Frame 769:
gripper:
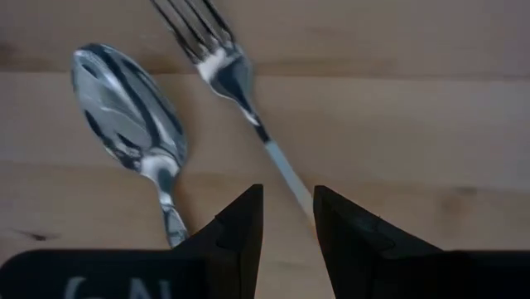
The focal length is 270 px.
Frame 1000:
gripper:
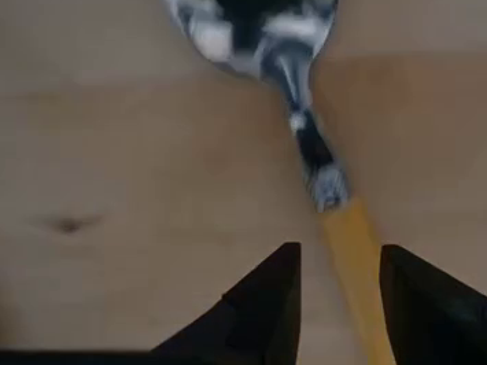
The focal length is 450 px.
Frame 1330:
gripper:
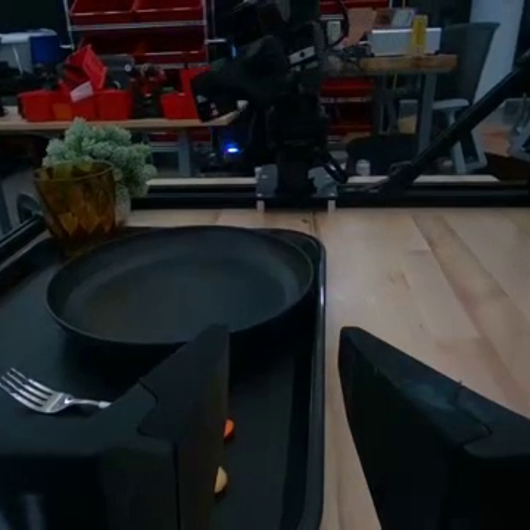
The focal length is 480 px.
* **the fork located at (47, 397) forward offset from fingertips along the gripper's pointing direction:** 201 mm
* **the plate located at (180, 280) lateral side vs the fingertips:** left
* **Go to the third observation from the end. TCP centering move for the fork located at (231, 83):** left 25 mm; up 44 mm
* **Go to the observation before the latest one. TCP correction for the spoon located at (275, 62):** left 18 mm; up 47 mm
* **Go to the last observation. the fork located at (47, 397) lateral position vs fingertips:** left 160 mm
